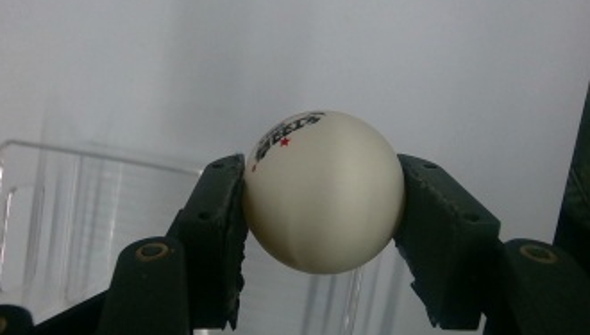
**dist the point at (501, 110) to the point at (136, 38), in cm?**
Close to 29.0 cm.

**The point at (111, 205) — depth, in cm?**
Around 33.4 cm.

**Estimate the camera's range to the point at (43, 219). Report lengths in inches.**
The point at (43, 219) sits about 13.7 in away.

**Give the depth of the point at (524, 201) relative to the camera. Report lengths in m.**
Close to 0.277 m.

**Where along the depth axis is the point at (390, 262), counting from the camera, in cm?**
It's about 29.6 cm away.

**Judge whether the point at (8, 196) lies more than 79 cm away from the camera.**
No

